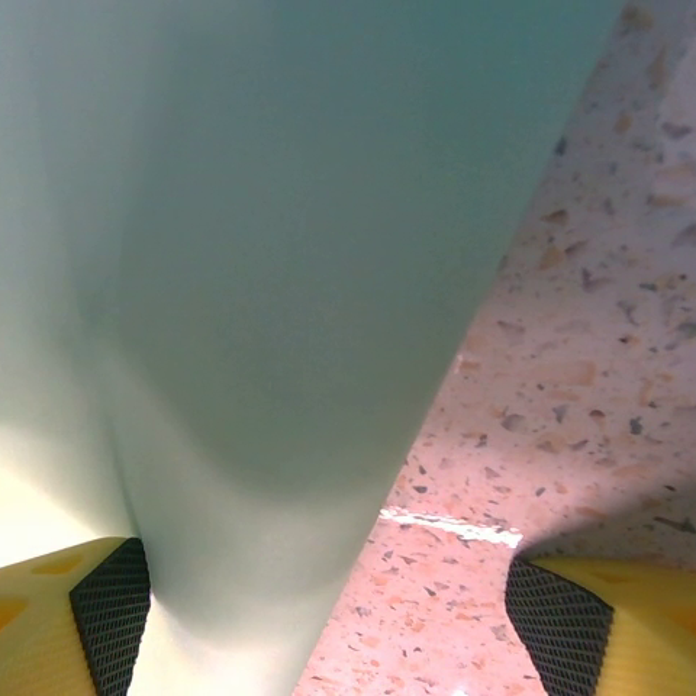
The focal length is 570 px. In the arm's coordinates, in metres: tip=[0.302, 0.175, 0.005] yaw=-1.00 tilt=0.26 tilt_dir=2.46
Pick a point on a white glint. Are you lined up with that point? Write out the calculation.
White glint: at (471, 532)
Where the gripper would land: (344, 548)
Error right in the picture ≈ 0.020 m
Error up in the picture ≈ 0.009 m
Picture right, in the arm's axes = (cos(yaw), sin(yaw)) = (cos(-1.00), sin(-1.00)) = (0.540, -0.841)
Picture up, in the arm's axes = (-sin(yaw), cos(yaw)) = (0.841, 0.540)
Move = error right × picture right + error up × picture up = 0.020 × (0.540, -0.841) + 0.009 × (0.841, 0.540) = (0.018, -0.012) m
New position = tip + move = (0.302, 0.175) + (0.018, -0.012) = (0.320, 0.163) m
Distance to move = √(0.018² + (-0.012)²) = 0.022 m
Lined up (within 0.02 m)? 0.022 ≥ 0.02, so no
